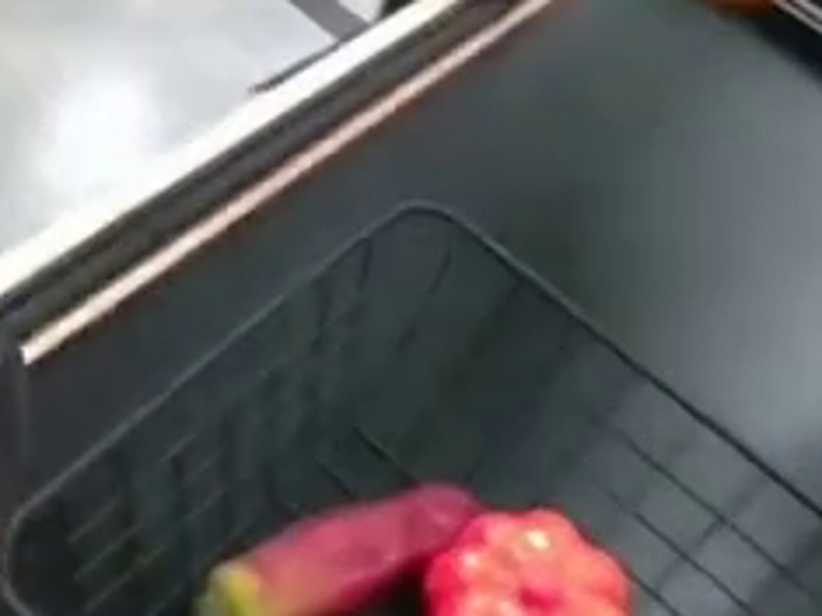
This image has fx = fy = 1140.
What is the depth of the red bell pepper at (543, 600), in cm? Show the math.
True size ~ 7.7 cm
Opposite edges: (428, 609), (627, 594)
Size in the image = sqrt((627 - 428)**2 + (609 - 594)**2) = 200 px
Depth = focal length * true size / size in the image = 1140 * 7.7 / 200 = 43.9 cm
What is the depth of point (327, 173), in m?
0.620
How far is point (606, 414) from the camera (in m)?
0.551
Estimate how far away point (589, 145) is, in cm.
67.4
